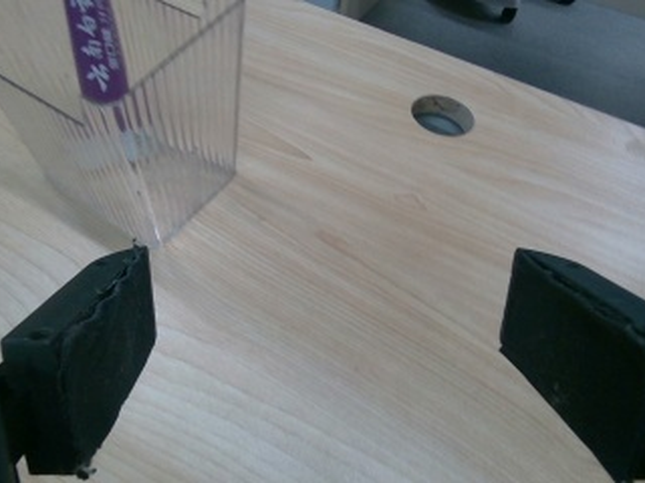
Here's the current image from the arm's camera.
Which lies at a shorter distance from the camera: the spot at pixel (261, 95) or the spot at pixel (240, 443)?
The spot at pixel (240, 443).
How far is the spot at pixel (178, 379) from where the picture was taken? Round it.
0.21 m.
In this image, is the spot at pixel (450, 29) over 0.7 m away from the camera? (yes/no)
Yes.
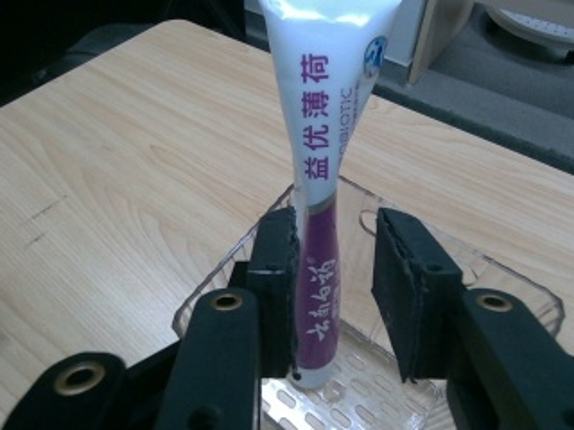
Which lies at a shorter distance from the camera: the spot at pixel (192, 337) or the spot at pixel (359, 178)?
The spot at pixel (192, 337).
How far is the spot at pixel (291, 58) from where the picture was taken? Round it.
0.09 m.
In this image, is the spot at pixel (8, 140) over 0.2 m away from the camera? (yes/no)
Yes.
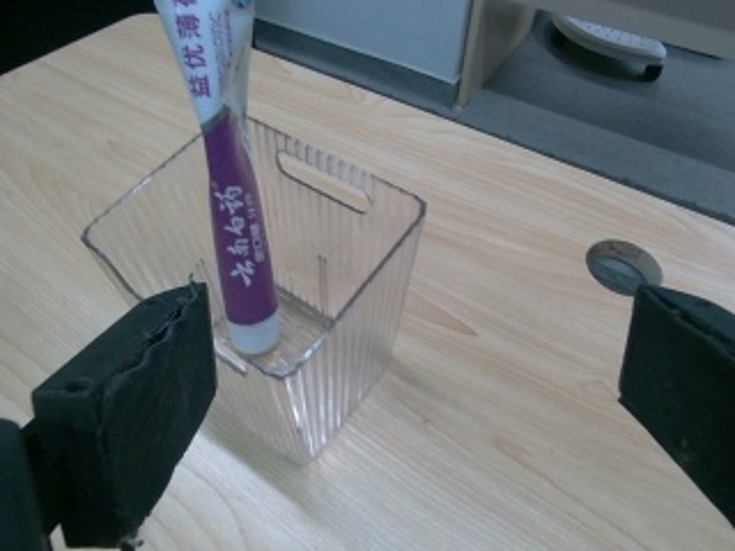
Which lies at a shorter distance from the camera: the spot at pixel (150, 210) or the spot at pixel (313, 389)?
The spot at pixel (313, 389).
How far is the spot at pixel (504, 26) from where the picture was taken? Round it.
1.53 m.
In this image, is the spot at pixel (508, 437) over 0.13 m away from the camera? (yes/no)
Yes.
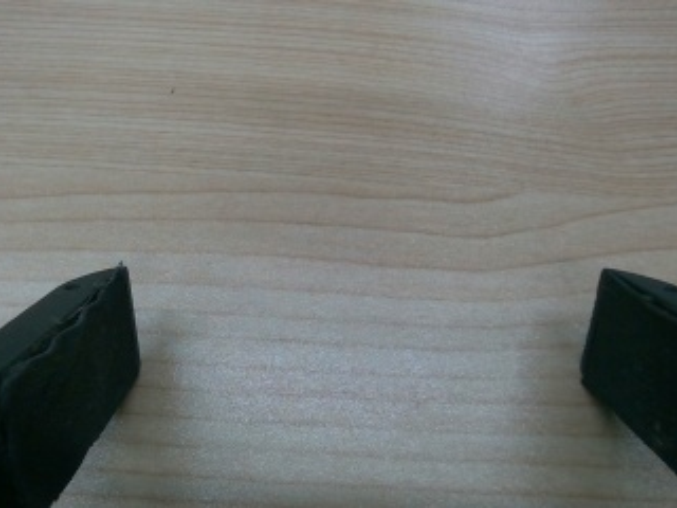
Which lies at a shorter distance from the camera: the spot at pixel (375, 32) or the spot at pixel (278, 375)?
The spot at pixel (278, 375).
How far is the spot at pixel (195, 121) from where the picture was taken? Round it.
0.13 m.
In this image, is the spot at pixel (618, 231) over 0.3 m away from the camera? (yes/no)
No.
